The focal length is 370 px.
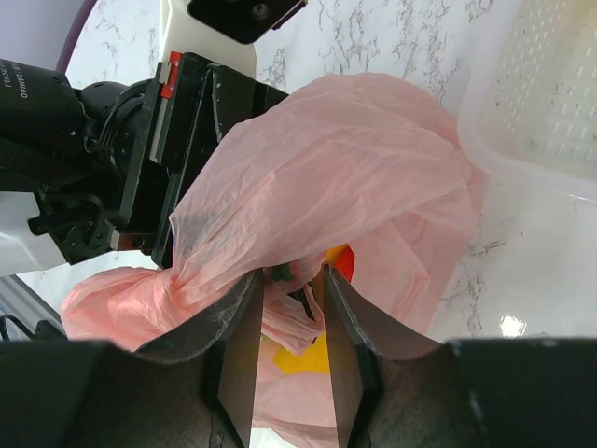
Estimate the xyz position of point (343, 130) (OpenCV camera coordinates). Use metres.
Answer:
(0.021, -0.042, 0.162)

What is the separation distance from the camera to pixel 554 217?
0.975 ft

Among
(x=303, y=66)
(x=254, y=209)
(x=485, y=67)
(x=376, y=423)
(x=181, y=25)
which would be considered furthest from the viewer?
(x=303, y=66)

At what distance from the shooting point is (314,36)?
1.348 feet

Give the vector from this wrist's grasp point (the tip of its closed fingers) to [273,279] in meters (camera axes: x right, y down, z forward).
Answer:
(-0.008, 0.002, 0.005)

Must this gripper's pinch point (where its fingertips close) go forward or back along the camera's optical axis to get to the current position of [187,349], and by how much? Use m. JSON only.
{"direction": "back", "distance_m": 0.078}

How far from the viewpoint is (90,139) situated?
0.676ft

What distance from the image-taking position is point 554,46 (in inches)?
11.86

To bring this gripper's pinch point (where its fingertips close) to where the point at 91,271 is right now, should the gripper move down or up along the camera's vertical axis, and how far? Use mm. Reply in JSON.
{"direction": "down", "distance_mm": 51}

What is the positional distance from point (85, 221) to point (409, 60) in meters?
0.32

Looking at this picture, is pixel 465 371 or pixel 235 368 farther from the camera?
pixel 235 368

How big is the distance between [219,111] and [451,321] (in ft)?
0.91

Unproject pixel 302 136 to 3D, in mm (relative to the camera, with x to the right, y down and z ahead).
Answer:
(3, -38, 156)

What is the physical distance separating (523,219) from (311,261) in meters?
0.24

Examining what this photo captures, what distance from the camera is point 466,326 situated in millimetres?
321

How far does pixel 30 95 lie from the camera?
0.18 metres

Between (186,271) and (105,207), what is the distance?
0.413 ft

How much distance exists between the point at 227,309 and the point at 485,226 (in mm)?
289

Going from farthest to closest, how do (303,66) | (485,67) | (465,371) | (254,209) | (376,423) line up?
1. (303,66)
2. (485,67)
3. (254,209)
4. (376,423)
5. (465,371)

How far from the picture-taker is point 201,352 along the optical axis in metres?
0.07

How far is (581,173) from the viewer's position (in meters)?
0.29

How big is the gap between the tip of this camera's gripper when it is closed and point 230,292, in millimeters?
39

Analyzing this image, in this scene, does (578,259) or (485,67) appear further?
(578,259)

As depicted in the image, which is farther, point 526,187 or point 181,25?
point 526,187

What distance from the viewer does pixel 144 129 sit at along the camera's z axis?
0.17m

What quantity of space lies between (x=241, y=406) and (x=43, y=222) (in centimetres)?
21.1

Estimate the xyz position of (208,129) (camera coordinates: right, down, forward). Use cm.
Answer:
(-4.1, -4.4, 16.8)
